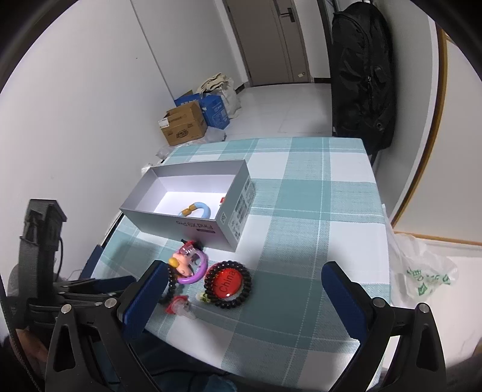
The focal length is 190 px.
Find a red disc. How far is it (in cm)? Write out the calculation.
Location: (226, 283)
Edges: (217, 273), (236, 292)
Size in the image = sqrt((236 - 217)^2 + (292 - 273)^2) = 27 px
Physical size ≈ 2.8 cm
Depth = focal length * physical size / size in the image = 190 * 2.8 / 27 = 19.7 cm
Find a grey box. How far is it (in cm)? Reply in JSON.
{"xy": [166, 189], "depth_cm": 33.0}
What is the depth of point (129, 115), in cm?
88.3
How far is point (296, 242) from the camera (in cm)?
20.2
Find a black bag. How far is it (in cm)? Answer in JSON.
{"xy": [365, 91], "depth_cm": 29.6}
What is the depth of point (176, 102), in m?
1.200
